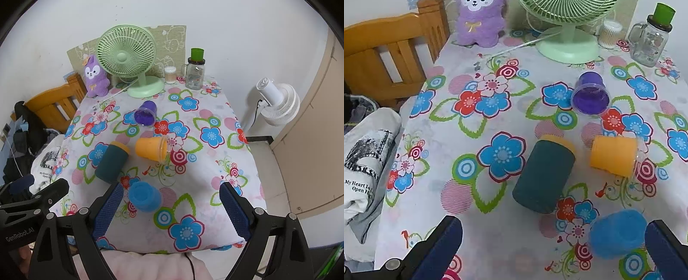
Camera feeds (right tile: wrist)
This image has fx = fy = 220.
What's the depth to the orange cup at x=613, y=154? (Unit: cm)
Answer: approx. 31.3 centimetres
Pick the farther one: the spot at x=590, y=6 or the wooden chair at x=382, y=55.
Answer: the wooden chair at x=382, y=55
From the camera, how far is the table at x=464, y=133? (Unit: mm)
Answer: approx. 414 millimetres
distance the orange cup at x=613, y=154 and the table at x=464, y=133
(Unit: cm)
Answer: approx. 26.9 centimetres
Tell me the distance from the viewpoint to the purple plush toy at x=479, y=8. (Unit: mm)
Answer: approx. 487 millimetres
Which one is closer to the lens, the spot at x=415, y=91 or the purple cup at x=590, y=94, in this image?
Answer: the purple cup at x=590, y=94
